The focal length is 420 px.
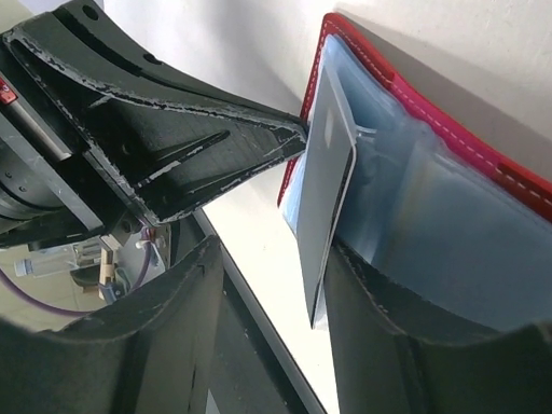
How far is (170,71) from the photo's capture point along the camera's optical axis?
187mm

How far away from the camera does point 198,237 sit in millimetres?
366

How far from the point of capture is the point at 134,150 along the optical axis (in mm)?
190

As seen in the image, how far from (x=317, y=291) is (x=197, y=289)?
55 millimetres

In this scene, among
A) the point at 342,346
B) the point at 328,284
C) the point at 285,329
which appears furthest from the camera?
the point at 285,329

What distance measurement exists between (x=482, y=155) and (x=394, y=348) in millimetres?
69

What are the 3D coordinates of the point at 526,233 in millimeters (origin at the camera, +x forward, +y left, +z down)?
(103, -62, 7)

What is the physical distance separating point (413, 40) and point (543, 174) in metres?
0.059

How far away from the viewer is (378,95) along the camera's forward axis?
12.7 centimetres

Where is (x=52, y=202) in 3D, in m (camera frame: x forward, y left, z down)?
(0.209, 0.112, -0.002)

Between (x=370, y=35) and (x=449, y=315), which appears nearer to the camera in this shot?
(x=449, y=315)

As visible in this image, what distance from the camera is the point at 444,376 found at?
1.95 inches

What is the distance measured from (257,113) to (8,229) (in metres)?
0.167

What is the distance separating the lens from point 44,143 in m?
0.171

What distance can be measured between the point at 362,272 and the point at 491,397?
63 mm

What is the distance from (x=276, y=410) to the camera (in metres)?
0.278

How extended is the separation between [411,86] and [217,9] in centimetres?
17.3

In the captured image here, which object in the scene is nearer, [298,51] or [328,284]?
[328,284]

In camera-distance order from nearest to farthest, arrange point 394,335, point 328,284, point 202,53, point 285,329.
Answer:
1. point 394,335
2. point 328,284
3. point 285,329
4. point 202,53

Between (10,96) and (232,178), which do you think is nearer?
(10,96)

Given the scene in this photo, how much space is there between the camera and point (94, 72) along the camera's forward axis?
16.2 centimetres

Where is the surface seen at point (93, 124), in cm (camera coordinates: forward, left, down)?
(17.5, 7.7, -3.5)

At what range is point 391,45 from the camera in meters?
0.142
